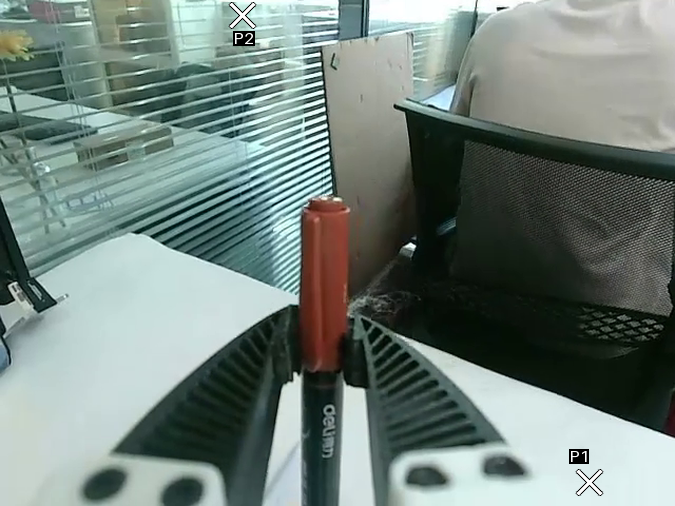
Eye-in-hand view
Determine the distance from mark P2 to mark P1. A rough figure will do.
95 centimeters.
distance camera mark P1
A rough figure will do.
42 centimeters.
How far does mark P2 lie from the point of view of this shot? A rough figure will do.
95 centimeters.
